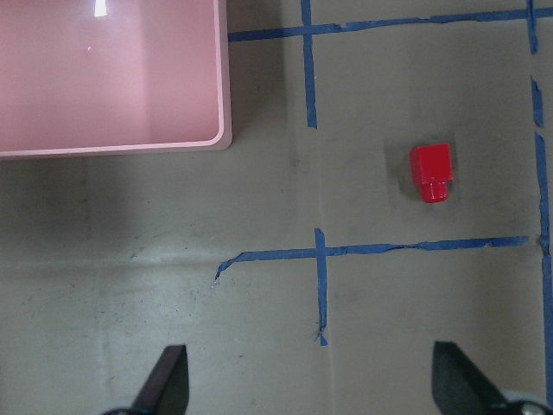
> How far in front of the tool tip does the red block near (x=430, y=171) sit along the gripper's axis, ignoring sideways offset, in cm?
The red block near (x=430, y=171) is 24.6 cm ahead.
